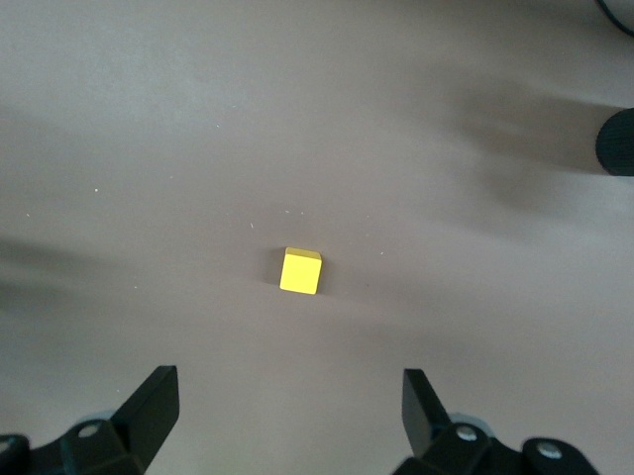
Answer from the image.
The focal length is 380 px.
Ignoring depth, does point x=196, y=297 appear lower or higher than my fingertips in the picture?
Higher
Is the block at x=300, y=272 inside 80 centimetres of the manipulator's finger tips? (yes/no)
Yes
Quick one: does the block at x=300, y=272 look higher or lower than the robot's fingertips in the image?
Higher
